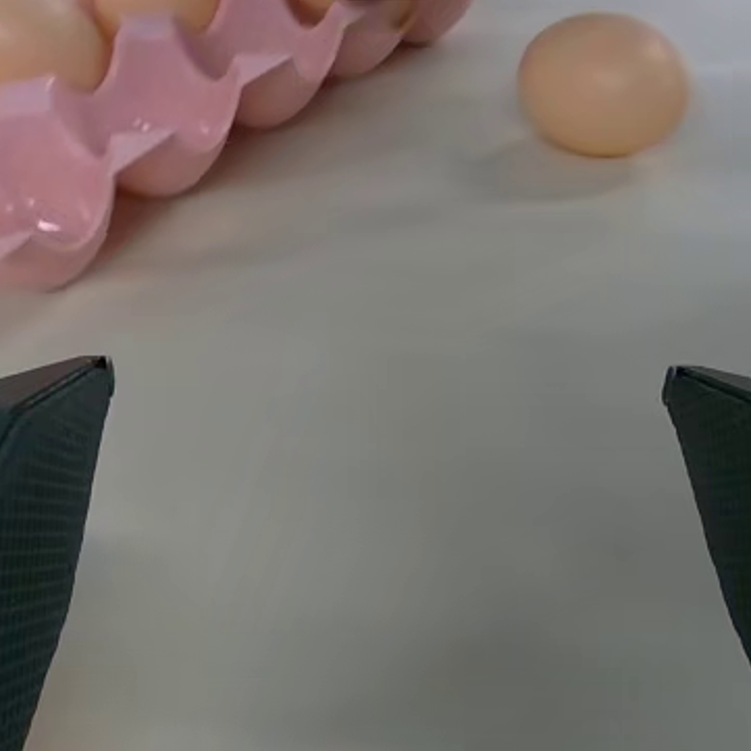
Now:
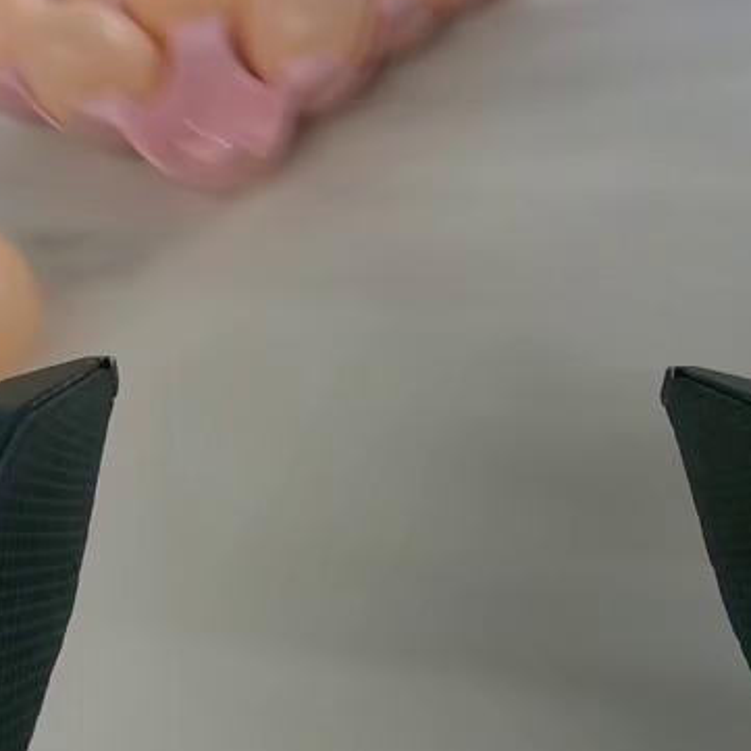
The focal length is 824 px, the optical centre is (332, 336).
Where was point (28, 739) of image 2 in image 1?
on the gripper
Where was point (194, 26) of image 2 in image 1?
[22, 86]
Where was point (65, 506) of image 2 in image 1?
on the gripper
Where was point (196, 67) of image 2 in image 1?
[15, 135]
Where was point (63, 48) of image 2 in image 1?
out of view
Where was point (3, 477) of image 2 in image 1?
on the gripper
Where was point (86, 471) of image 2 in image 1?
on the gripper
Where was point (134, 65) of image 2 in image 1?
out of view
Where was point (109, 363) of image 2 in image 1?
on the gripper
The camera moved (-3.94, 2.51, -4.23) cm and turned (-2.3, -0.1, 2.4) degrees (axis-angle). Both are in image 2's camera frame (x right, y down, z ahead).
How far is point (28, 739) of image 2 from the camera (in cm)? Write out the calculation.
Same point in image 1: it moves with the camera, so can't triangulate
Estimated depth ≈ 7.4 cm
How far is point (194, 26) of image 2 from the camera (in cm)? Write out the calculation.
Same point in image 1: (22, 86)
Lens distortion: small
With the camera's turn undone = (22, 86) rotated by (2.3, 0.1, -2.4) degrees = (9, 63)
Shift in x = 9 − 194 = -185 px
Pixels from centre = 9 − 332 = -323 px
Depth = (focal length × move right − pixels from centre × move ahead) / shift = (824 × (-3.94) − (-323) × (-4.23)) / (-185) = (-3246.56 − 1366.29) / (-185) = -4612.85 / (-185) = 24.9 cm
